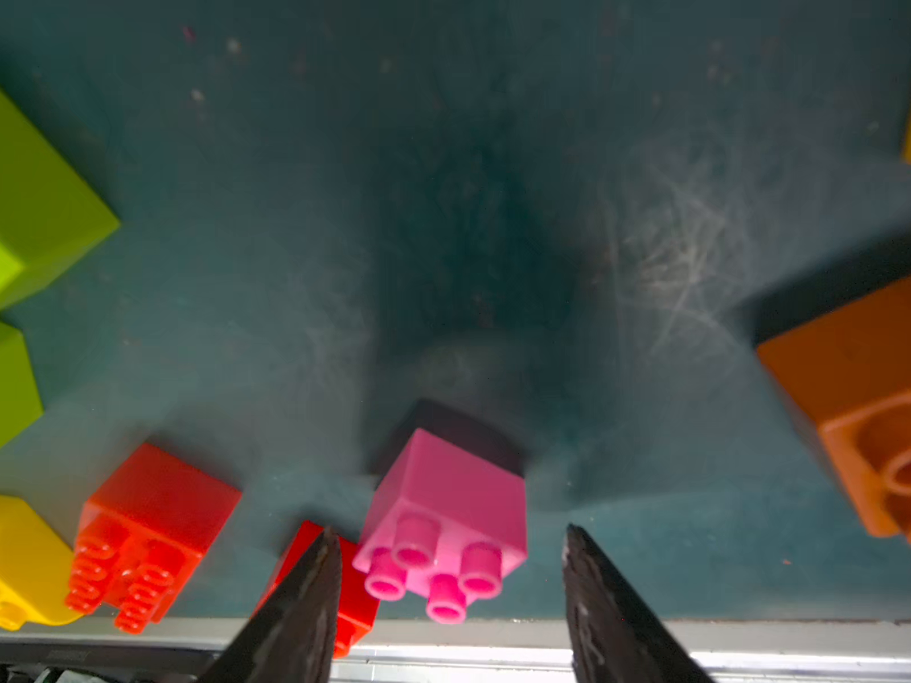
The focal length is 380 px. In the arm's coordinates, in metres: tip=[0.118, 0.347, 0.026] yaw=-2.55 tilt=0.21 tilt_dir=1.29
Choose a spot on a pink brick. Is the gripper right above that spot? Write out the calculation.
Pink brick: at (442, 508)
Going straight down, the gripper lands at: (440, 555)
Offset right in the picture ≈ 0.001 m
Offset up in the picture ≈ 0.023 m
Picture right, in the arm's axes = (cos(yaw), sin(yaw)) = (cos(-2.55), sin(-2.55)) = (-0.830, -0.558)
Picture up, in the arm's axes = (-sin(yaw), cos(yaw)) = (0.558, -0.830)
Move = offset right × picture right + offset up × picture up = 0.001 × (-0.830, -0.558) + 0.023 × (0.558, -0.830) = (0.012, -0.020) m
Goal = tip + move = (0.118, 0.347) + (0.012, -0.020) = (0.130, 0.327) m
Distance to move = √(0.012² + (-0.020)²) = 0.023 m
Lined up (within 0.02 m)? 0.023 ≥ 0.02, so no
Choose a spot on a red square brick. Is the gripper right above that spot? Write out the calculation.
Red square brick: at (357, 617)
Going straight down, the gripper lands at: (440, 555)
Offset right in the picture ≈ -0.022 m
Offset up in the picture ≈ -0.030 m
Picture right, in the arm's axes = (cos(yaw), sin(yaw)) = (cos(-2.55), sin(-2.55)) = (-0.830, -0.558)
Picture up, in the arm's axes = (-sin(yaw), cos(yaw)) = (0.558, -0.830)
Move = offset right × picture right + offset up × picture up = -0.022 × (-0.830, -0.558) + (-0.030) × (0.558, -0.830) = (0.002, 0.037) m
Goal = tip + move = (0.118, 0.347) + (0.002, 0.037) = (0.120, 0.384) m
Distance to move = √(0.002² + 0.037²) = 0.037 m
Lined up (within 0.02 m)? 0.037 ≥ 0.02, so no
